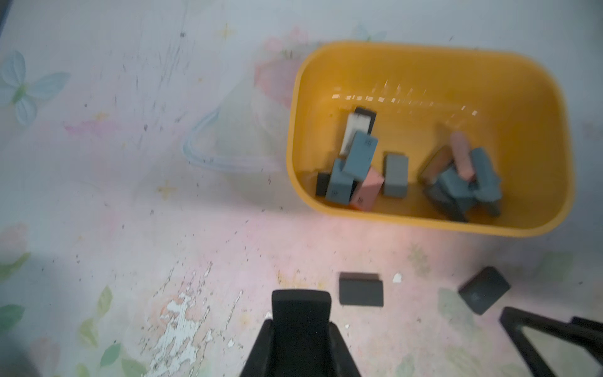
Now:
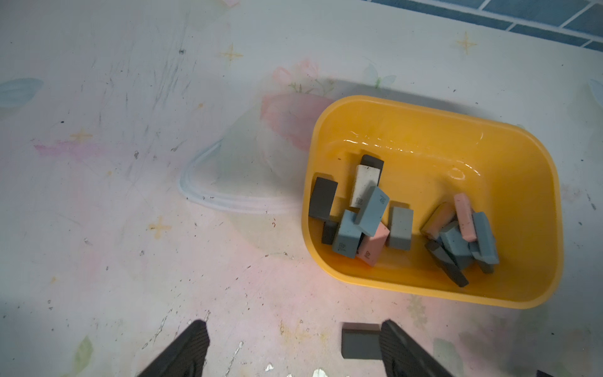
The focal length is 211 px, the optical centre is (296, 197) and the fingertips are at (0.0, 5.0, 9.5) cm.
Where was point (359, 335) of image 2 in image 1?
[357, 282]
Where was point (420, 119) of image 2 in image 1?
[406, 59]
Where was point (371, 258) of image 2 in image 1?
[364, 204]
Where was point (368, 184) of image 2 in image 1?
[355, 131]
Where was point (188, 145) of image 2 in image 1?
[189, 115]
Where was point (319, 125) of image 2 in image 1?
[300, 74]
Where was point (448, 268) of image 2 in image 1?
[446, 208]
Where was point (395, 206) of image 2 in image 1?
[389, 155]
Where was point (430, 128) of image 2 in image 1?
[418, 67]
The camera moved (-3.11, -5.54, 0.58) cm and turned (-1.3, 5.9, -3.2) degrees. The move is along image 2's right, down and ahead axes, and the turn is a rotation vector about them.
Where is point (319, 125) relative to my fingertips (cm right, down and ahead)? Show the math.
Match in image 1: (300, 74)
Lens distortion: small
Without the rotation = (300, 74) rotated by (1.3, -5.9, 3.2) degrees = (285, 67)
Shift in y = 67 - 125 = -58 px
Pixels from centre = 67 - 197 = -130 px
Depth = (focal length * move down - pixels from centre * move ahead) / shift = (211 * (-5.54) - (-130) * 0.58) / (-58) = (-1168.94 - (-75.4)) / (-58) = -1093.54 / (-58) = 18.9 cm
Right of the camera ~ 2.1 cm
Down from the camera ~ -6.0 cm
Offset = (right, down, depth) - fingertips = (2.1, -6.0, 18.9) - (0.0, 5.0, 9.5) = (2.1, -11.0, 9.4) cm
Would closing now pinch that exact spot? no
